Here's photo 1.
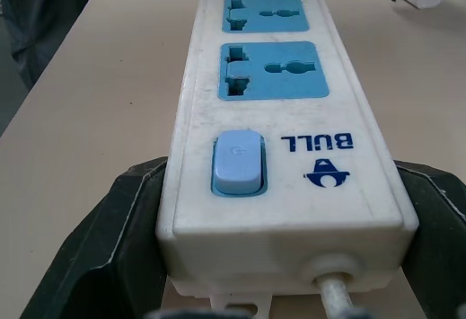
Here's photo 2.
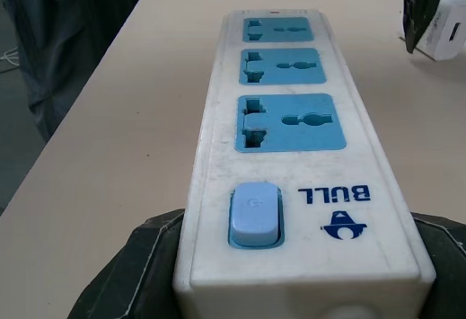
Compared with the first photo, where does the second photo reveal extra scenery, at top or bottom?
top
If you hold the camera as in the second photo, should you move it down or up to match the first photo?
down
